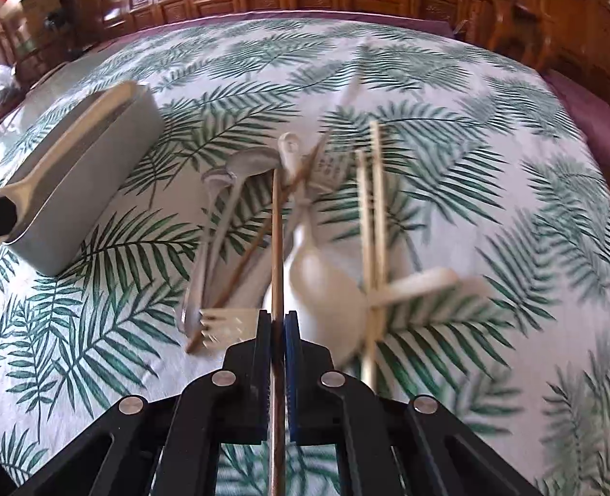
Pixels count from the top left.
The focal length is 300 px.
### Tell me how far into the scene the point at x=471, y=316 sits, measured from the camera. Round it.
Roughly 16 cm.

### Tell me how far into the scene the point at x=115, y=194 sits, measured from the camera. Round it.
Roughly 23 cm.

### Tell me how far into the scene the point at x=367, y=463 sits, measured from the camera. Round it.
Roughly 5 cm.

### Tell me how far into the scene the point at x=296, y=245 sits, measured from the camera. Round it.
Roughly 18 cm.

